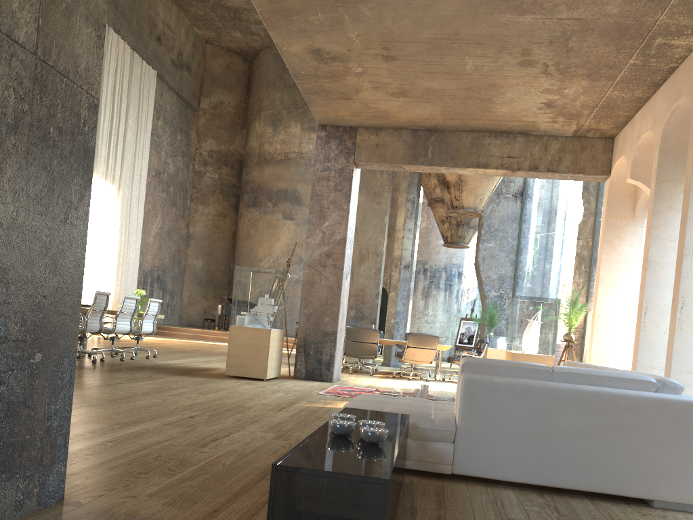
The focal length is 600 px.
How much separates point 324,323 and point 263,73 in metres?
18.0

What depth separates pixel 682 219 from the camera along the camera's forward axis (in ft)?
18.9

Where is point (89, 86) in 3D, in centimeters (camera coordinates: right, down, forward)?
(-101, -67, 245)

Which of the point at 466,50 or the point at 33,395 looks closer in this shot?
the point at 33,395

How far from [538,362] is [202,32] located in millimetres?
20333

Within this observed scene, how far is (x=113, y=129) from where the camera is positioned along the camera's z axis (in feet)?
59.4

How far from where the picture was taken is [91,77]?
246 centimetres

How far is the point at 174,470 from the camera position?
295cm

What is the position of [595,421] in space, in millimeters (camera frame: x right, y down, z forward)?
(1380, 889, 3206)

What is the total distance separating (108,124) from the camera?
1783 centimetres

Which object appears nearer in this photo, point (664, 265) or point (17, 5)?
point (17, 5)

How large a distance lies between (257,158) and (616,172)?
17415mm

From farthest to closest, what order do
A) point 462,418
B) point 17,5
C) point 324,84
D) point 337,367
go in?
point 337,367 > point 324,84 > point 462,418 > point 17,5

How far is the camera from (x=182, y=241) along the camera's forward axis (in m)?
23.5

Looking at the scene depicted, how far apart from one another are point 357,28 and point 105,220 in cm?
1352

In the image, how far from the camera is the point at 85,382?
19.9ft

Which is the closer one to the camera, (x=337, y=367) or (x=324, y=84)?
(x=324, y=84)

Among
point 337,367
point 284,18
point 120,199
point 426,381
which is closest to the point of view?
point 284,18

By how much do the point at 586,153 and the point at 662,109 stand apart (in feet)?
6.23

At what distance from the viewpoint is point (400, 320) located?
585 inches

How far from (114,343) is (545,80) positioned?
10532 mm

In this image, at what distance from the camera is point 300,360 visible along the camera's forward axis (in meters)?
8.90

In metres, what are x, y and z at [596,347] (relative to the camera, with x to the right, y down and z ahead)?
(3.55, 1.24, 8.36)
